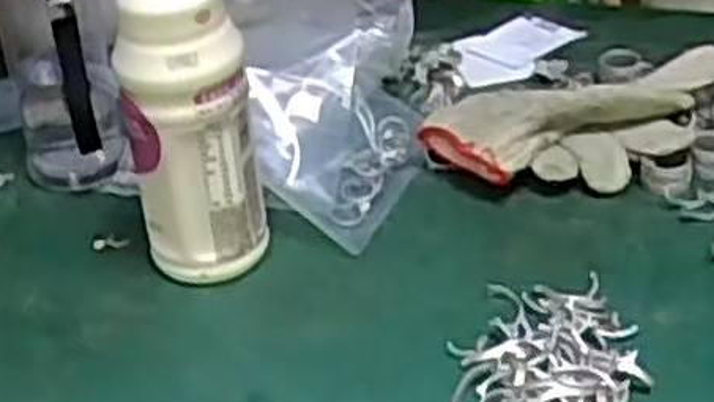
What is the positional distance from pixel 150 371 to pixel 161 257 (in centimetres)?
7.9

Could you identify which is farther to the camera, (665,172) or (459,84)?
(459,84)

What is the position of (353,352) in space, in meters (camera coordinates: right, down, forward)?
(-0.002, 0.076, 0.577)

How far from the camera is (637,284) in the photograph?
24.06 inches

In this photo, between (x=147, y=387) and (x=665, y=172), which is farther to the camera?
(x=665, y=172)

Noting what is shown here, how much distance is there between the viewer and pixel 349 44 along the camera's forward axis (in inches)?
29.73

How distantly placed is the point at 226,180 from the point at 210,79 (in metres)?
0.061

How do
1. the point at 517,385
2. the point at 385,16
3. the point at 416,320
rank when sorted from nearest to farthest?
the point at 517,385 < the point at 416,320 < the point at 385,16

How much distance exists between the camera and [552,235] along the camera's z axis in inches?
25.83

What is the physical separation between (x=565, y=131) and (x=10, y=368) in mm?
347

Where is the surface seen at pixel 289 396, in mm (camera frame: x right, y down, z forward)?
(-33, 95, 555)

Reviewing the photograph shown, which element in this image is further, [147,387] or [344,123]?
[344,123]

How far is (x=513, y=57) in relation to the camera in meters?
0.851

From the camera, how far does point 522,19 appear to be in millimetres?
880

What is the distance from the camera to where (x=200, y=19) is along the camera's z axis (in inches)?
21.37

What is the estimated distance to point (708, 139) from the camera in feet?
2.251

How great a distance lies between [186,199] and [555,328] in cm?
19.8

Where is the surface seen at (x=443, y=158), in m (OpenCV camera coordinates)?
(0.053, -0.026, 0.702)

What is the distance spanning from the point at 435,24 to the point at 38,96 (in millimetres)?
326

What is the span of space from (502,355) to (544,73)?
316 millimetres

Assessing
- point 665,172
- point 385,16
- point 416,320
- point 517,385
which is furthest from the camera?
point 385,16

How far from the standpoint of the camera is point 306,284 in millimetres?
628

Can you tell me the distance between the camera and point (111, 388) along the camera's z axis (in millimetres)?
558
